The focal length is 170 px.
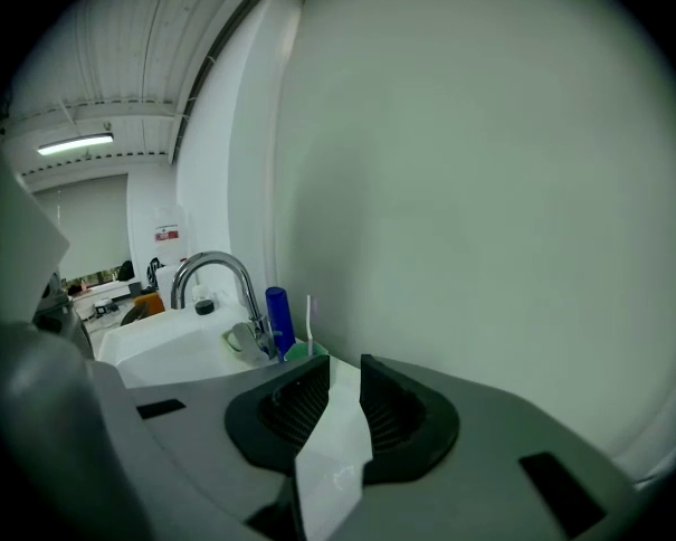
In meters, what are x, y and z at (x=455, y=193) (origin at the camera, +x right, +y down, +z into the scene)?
(0.193, -0.127, 0.230)

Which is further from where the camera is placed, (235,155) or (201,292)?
(201,292)

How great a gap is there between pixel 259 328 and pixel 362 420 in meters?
0.26

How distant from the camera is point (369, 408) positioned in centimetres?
8.5

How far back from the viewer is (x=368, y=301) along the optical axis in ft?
1.29

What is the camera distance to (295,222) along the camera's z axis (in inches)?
19.75

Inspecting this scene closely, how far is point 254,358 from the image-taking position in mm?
273

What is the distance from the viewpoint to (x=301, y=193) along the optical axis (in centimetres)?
46.3

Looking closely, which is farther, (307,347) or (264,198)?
(264,198)

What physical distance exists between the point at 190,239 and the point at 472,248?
169.2cm

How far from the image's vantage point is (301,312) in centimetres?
57.1

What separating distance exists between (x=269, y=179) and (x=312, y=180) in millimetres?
221

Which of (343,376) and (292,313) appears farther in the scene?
(292,313)

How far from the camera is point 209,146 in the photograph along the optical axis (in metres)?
0.57

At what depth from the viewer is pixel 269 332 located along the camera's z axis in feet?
1.11

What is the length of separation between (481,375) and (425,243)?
11.71 inches

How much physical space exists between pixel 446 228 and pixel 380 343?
301 mm

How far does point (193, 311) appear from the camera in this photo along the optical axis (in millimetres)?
551

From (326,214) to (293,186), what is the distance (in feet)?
0.55

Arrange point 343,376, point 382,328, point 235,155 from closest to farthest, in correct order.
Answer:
point 343,376
point 382,328
point 235,155

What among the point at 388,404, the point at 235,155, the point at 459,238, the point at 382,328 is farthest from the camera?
the point at 235,155

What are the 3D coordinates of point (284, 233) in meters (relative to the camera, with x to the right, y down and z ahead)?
(-0.180, -0.125, 0.544)

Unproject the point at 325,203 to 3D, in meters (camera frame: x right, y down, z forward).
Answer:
(-0.032, -0.171, 0.415)
